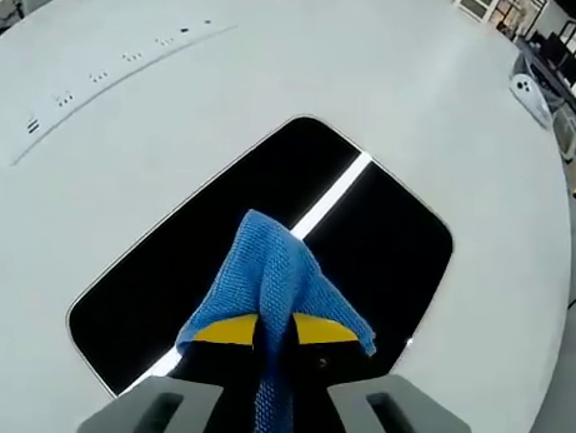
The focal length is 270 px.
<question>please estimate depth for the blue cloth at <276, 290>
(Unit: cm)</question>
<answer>About 11.5 centimetres.</answer>
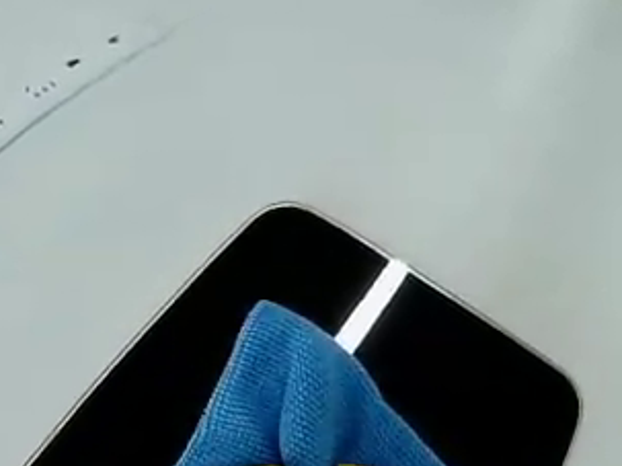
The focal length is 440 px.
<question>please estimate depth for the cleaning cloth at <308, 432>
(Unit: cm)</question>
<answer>About 10.5 centimetres.</answer>
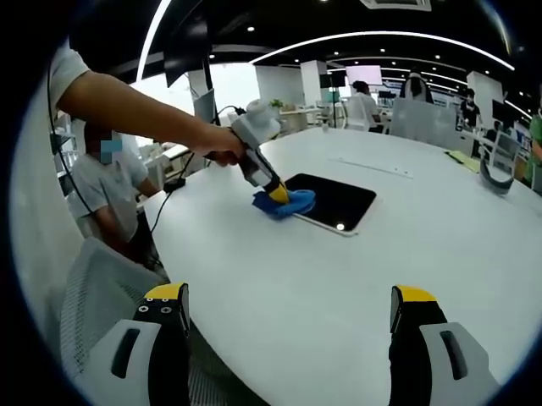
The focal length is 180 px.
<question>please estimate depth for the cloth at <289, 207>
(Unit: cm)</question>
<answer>About 33.7 centimetres.</answer>
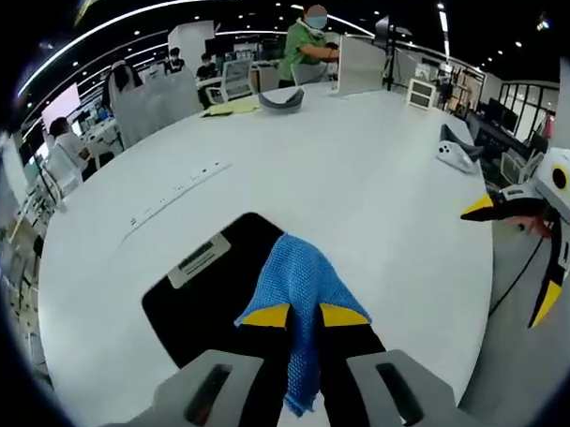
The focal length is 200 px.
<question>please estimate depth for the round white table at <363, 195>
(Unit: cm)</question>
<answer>About 33.8 centimetres.</answer>
